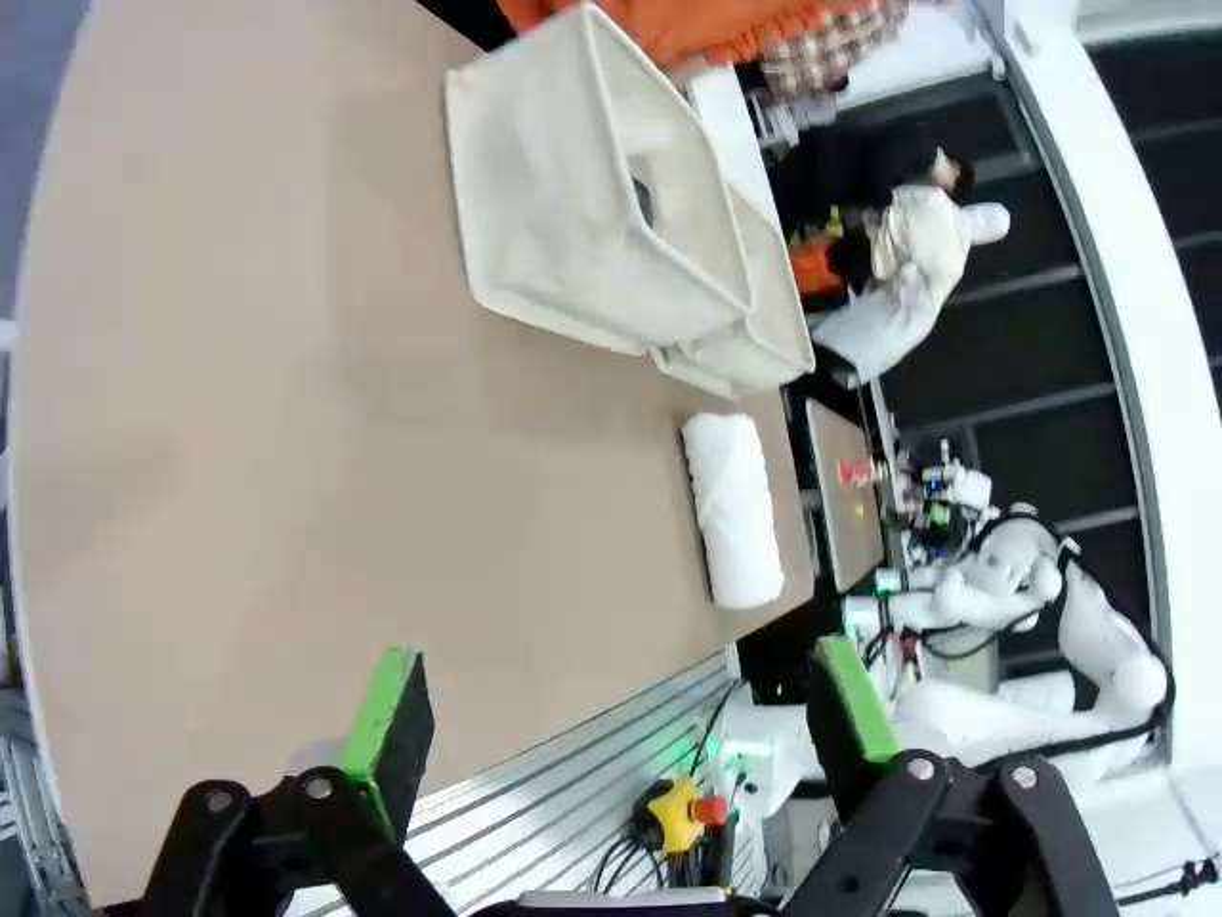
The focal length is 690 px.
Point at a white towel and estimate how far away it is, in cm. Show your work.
Location: (734, 509)
Edges: (717, 415), (751, 607)
Size in the image = sqrt((751 - 717)^2 + (607 - 415)^2) = 195 px
True size: about 21.0 cm
Distance from the camera = focal length * true size / size in the image = 690 * 21.0 / 195 = 74.3 cm
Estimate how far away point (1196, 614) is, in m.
3.06
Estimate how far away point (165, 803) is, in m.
0.22
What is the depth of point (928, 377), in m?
4.22
